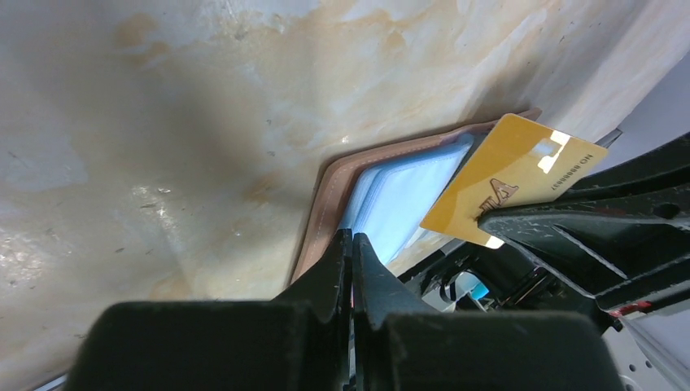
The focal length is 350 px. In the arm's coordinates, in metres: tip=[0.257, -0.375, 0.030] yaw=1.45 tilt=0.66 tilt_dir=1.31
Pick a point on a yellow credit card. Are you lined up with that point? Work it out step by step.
Yellow credit card: pixel (530, 160)
Spot straight below the gripper: (338, 226)
Gap right in the picture: about 0.091 m
Gap up in the picture: about 0.008 m
Picture right, in the arm's axes = (cos(yaw), sin(yaw)) = (cos(1.45), sin(1.45)) = (0.121, 0.993)
Picture up, in the arm's axes = (-sin(yaw), cos(yaw)) = (-0.993, 0.121)
Move = gap right * picture right + gap up * picture up = 0.091 * (0.121, 0.993) + 0.008 * (-0.993, 0.121) = (0.003, 0.091) m
Target = tip + move = (0.257, -0.375) + (0.003, 0.091) = (0.260, -0.284) m
Distance to move = sqrt(0.003^2 + 0.091^2) = 0.091 m
Lined up (within 0.02 m)? 0.091 >= 0.02, so no
